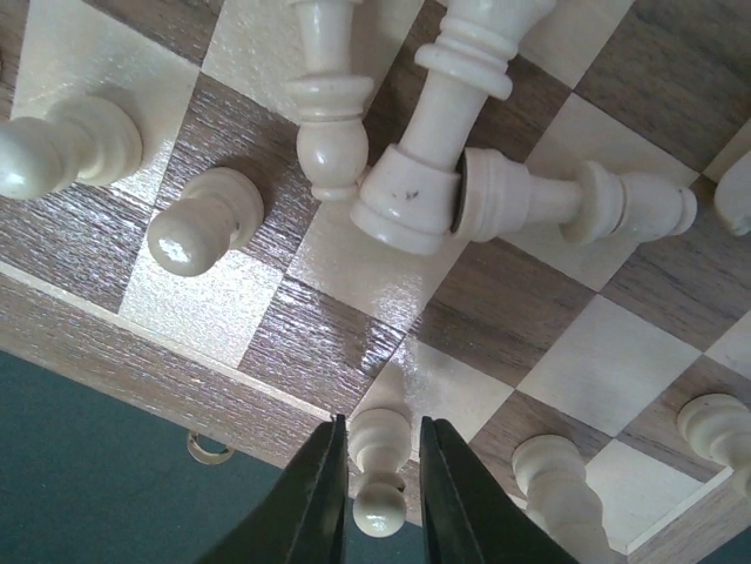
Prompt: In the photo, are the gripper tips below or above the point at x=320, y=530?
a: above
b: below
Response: a

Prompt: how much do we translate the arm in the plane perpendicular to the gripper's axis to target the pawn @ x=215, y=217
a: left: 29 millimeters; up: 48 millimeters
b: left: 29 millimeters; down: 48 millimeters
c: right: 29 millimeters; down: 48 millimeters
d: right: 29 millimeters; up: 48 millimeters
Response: a

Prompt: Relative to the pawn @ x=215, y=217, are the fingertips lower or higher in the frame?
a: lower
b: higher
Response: a

